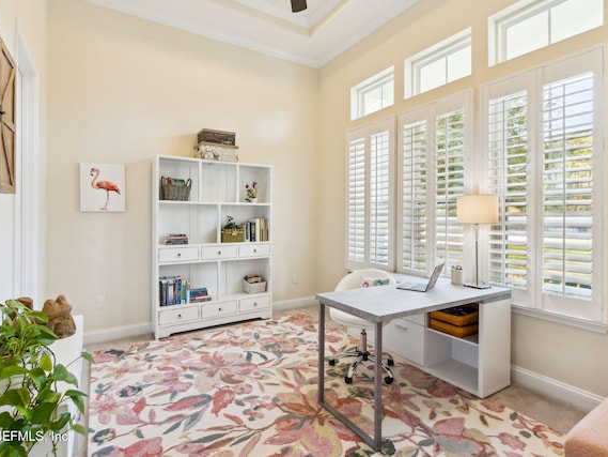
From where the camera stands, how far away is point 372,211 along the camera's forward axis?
392 cm

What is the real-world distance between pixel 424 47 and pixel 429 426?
10.9ft

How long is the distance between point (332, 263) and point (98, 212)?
2.94m

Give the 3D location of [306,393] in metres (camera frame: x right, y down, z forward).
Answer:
(0.01, 1.21, 2.40)

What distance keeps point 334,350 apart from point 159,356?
1642 millimetres

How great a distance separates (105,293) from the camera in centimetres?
338

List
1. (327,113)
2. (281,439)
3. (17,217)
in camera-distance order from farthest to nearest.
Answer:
(327,113)
(17,217)
(281,439)

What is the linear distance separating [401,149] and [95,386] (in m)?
3.52

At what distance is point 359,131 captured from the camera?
4104mm

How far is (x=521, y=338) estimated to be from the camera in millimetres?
2600

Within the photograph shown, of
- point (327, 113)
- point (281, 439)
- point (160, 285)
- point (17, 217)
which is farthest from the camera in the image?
point (327, 113)

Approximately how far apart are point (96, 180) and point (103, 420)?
7.49 feet

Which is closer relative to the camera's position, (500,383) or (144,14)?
(500,383)

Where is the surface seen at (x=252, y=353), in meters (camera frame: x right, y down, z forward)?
(-0.49, 1.18, 3.08)

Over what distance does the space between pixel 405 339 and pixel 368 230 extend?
1413 mm

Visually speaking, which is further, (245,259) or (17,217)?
(245,259)

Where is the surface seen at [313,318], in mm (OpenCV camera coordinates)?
(117, 1141, 4168)

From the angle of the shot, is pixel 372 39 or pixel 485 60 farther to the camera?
pixel 372 39

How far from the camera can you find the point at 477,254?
110 inches

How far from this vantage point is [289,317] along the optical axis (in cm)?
420

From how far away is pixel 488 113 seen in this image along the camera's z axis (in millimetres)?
2774

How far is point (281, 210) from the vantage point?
15.1 feet

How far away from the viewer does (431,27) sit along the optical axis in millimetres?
3271
